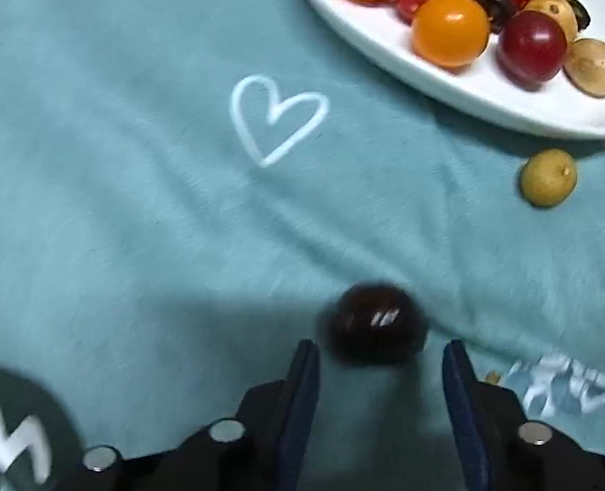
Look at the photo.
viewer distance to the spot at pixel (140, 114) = 6.7 inches
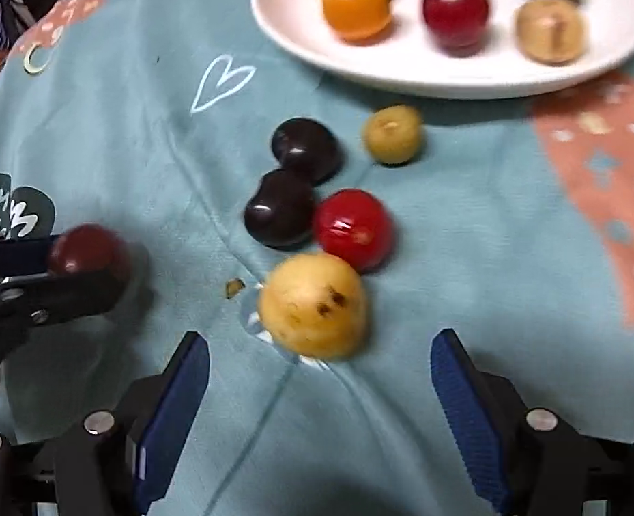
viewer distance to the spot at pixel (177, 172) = 8.7 inches
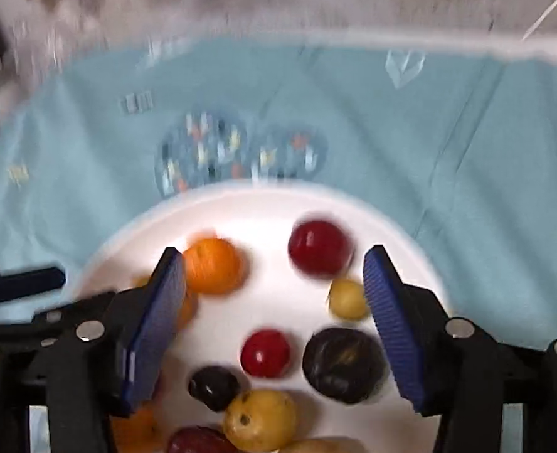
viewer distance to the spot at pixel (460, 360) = 2.8 inches
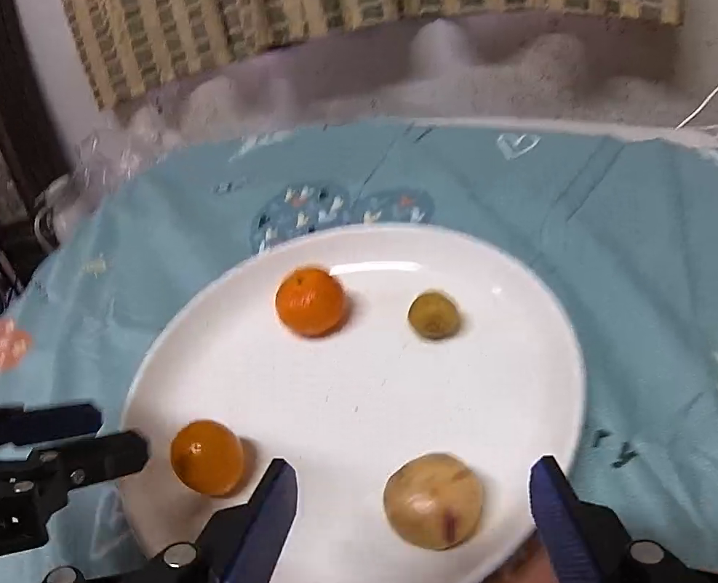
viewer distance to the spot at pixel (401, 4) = 29.9 inches
